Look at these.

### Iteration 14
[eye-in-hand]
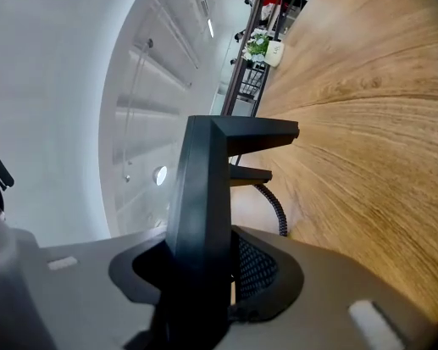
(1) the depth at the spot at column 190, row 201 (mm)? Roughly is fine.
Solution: 87 mm
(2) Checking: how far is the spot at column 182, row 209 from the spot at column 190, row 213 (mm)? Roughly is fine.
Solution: 6 mm
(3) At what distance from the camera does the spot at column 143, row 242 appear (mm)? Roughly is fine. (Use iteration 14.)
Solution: 70 mm

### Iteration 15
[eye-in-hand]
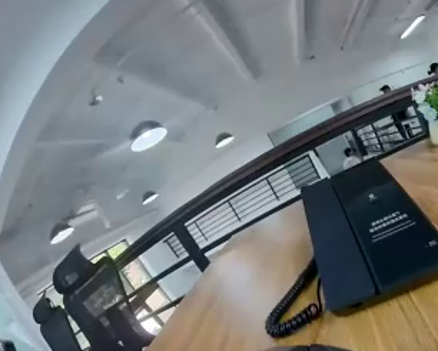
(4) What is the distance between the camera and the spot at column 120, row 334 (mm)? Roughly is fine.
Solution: 1036 mm
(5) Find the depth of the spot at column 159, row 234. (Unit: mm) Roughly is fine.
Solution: 1154 mm
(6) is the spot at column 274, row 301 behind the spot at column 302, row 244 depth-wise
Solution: no
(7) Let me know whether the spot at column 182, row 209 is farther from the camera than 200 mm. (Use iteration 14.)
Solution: no
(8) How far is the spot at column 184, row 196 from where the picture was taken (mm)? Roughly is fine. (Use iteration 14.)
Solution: 87 mm
